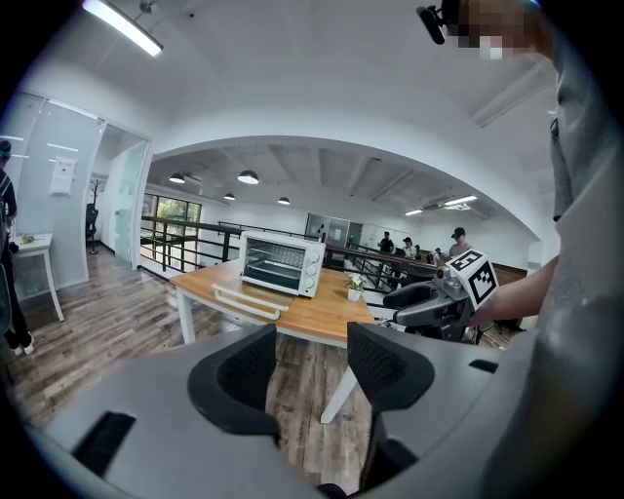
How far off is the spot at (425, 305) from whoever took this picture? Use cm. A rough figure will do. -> 19 cm.
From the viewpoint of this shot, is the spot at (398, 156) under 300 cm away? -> Yes.
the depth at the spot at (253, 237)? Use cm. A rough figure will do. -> 71 cm.
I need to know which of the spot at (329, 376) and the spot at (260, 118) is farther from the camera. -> The spot at (260, 118).
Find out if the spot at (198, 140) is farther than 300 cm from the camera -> No.
